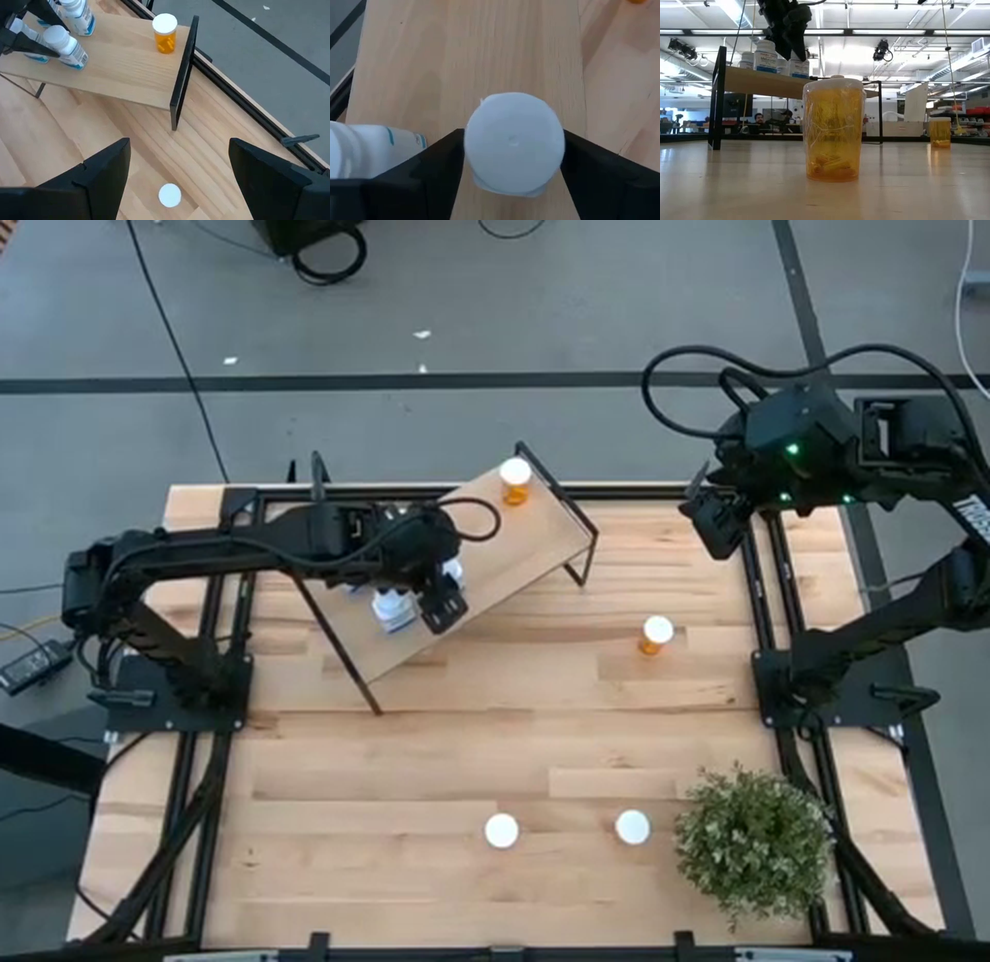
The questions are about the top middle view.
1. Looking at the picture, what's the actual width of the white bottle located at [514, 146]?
3.9 cm
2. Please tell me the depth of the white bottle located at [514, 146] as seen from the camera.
8.0 cm
